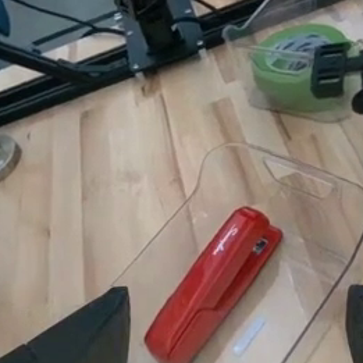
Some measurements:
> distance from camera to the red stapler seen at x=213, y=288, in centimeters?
~41.6 cm
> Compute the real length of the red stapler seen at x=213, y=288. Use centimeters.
~17.0 cm
